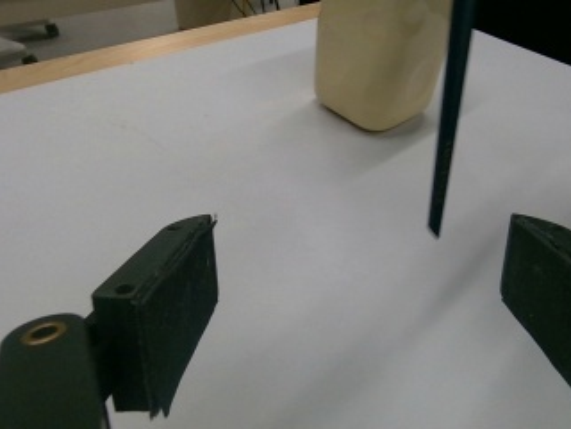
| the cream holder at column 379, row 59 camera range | 26 cm |
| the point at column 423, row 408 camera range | 16 cm |
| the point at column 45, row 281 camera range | 21 cm |
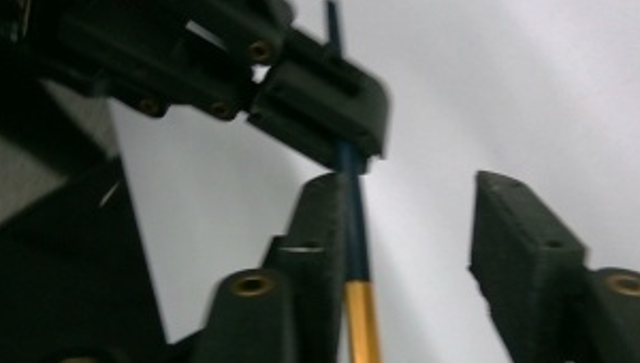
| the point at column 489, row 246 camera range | 9 cm |
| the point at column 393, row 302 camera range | 23 cm |
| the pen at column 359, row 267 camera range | 10 cm |
